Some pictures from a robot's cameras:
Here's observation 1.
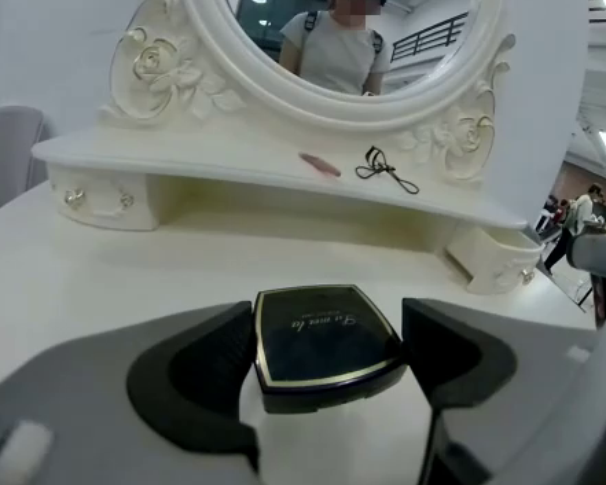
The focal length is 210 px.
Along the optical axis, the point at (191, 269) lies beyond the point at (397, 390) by 6.2 centimeters.
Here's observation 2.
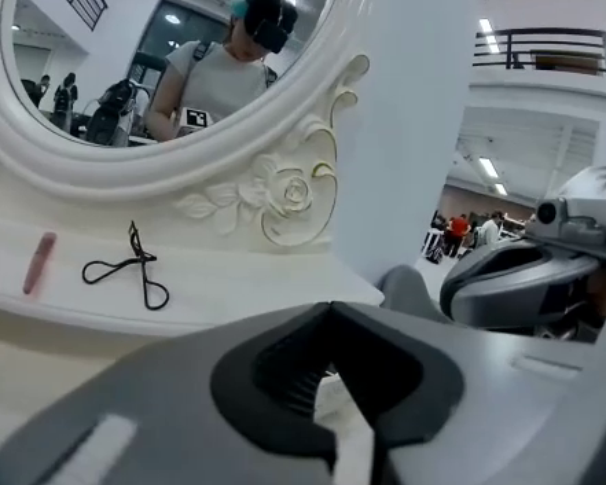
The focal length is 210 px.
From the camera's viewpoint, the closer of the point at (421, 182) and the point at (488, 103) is the point at (421, 182).
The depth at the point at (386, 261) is 55.9 centimeters.
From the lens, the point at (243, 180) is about 24.4 centimeters away.
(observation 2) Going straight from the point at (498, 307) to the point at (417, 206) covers 52.6 centimeters.
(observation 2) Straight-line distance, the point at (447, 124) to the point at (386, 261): 46.0 centimeters.
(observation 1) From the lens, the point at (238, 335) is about 9.4 centimeters away.
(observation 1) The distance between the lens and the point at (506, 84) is 22.7 centimeters.
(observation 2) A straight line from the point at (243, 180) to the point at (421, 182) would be 48.1 centimeters long.
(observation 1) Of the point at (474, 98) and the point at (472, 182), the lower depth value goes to the point at (474, 98).
